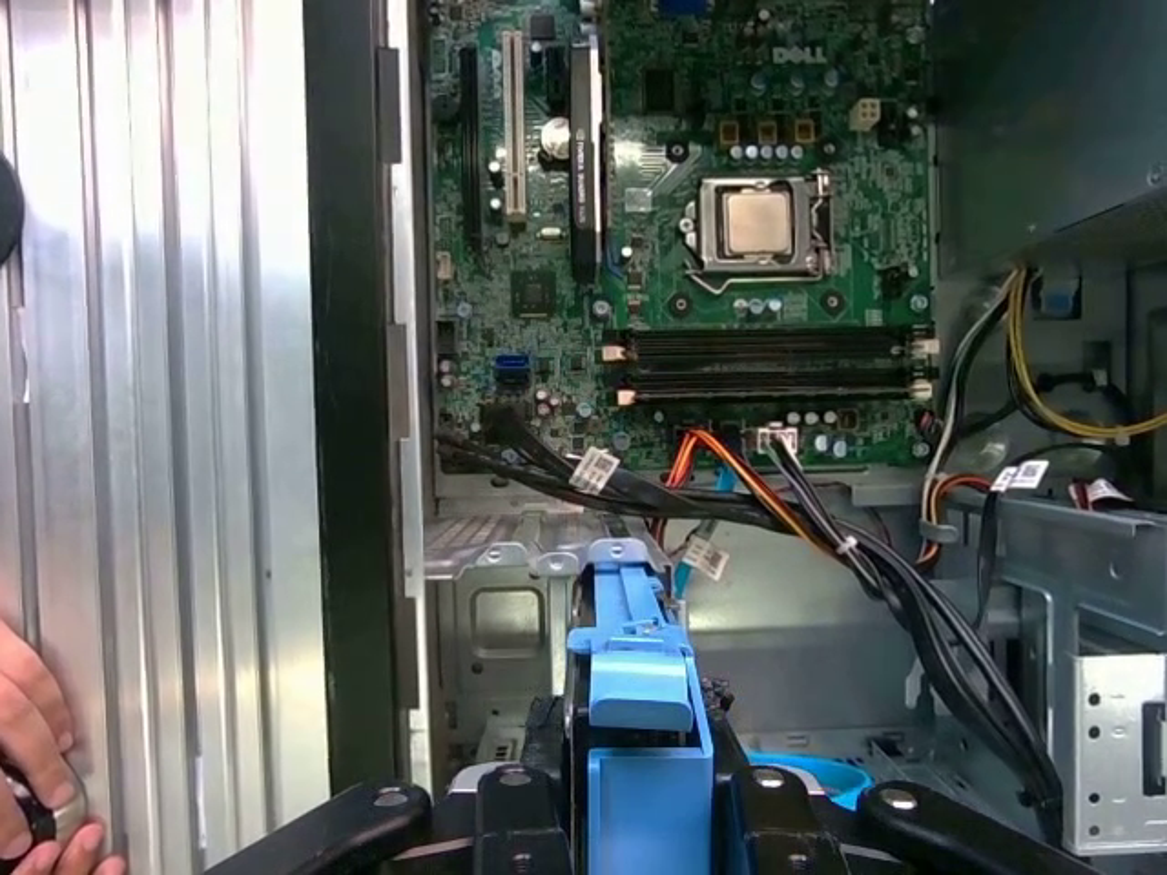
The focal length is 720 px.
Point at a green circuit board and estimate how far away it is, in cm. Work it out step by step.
Pixel: (726, 90)
Endpoints: (434, 234), (929, 234)
Size in the image = 929 − 434 = 495 px
Real size ≈ 24.4 cm
Depth = focal length × real size / size in the image = 720 × 24.4 / 495 = 35.5 cm
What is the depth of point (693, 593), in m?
0.38
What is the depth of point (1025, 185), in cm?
29.4
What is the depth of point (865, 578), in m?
0.30
